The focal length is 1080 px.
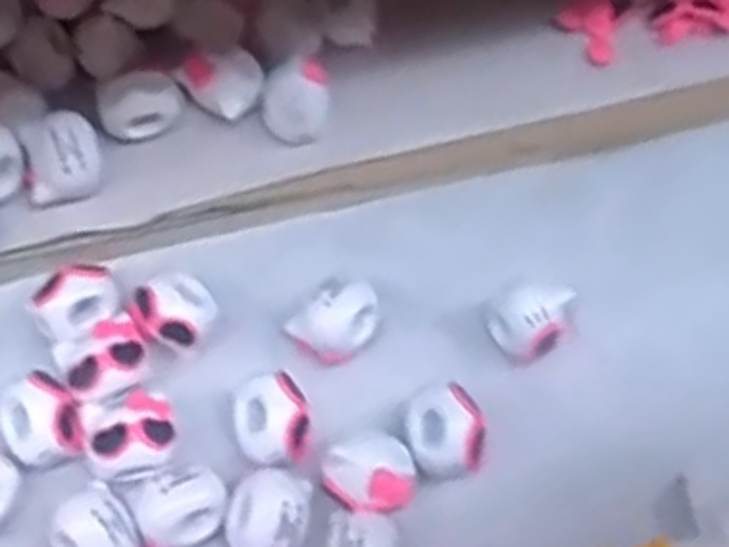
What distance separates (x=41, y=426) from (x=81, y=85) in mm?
111

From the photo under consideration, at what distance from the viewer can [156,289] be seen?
1.007ft

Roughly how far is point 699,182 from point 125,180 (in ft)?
0.61

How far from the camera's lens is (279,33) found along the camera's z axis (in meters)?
0.34

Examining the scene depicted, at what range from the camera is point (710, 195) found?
0.36m

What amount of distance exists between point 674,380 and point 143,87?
184mm

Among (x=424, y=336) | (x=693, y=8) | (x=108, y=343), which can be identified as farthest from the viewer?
(x=693, y=8)

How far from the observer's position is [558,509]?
319 millimetres

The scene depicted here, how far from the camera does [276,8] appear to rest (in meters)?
0.34

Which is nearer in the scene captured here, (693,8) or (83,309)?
(83,309)

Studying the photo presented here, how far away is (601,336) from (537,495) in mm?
54

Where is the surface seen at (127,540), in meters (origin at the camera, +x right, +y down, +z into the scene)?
(-0.062, 0.070, 0.284)

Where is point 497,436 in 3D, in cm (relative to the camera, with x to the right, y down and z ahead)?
(3.8, 4.7, 32.4)

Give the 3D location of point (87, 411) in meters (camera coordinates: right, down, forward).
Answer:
(-0.078, 0.039, 0.299)

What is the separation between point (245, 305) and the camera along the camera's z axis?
32.6 cm

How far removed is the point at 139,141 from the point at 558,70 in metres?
0.14

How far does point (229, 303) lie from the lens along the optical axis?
1.070 feet

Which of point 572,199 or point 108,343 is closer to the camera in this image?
point 108,343

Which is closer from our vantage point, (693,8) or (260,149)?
(260,149)

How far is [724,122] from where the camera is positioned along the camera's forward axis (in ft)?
1.20

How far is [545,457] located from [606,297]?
0.06 metres

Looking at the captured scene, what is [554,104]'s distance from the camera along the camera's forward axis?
357mm

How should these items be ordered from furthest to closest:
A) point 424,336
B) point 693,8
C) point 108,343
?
point 693,8
point 424,336
point 108,343
